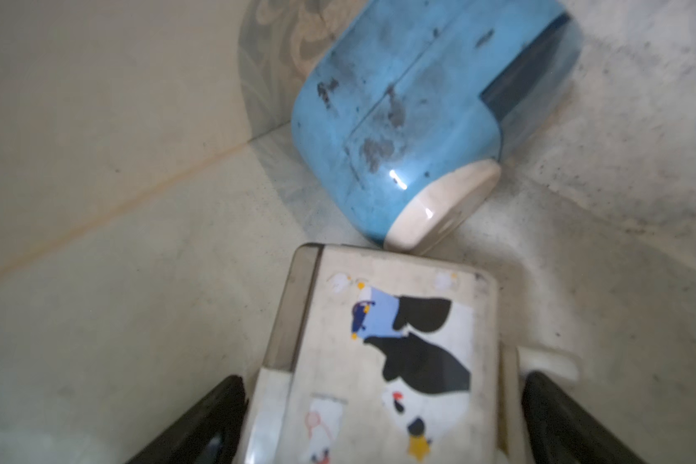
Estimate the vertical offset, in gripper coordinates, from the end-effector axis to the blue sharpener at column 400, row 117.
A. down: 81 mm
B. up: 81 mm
B. up: 81 mm
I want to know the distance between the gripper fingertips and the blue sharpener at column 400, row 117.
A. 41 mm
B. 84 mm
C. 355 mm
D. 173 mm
B. 84 mm
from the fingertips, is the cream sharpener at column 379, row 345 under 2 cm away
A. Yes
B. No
B. No
